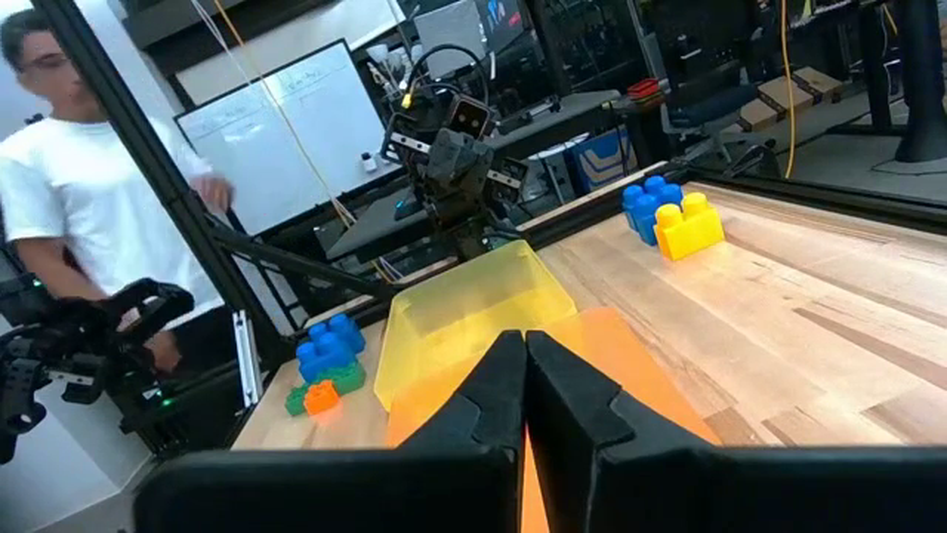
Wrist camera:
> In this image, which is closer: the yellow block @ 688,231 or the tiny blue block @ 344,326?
yellow block
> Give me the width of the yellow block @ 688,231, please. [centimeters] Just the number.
6.9
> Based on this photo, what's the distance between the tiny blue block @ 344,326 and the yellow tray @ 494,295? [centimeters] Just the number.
21.9
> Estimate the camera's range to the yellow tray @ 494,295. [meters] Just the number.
0.644
